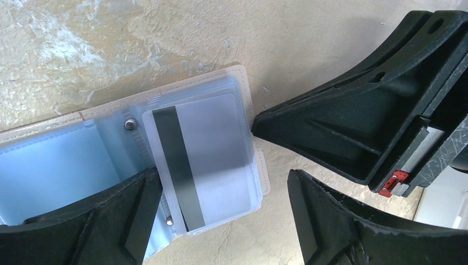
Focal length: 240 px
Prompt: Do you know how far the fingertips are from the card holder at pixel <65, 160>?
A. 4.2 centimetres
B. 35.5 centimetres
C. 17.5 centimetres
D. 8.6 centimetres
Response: D

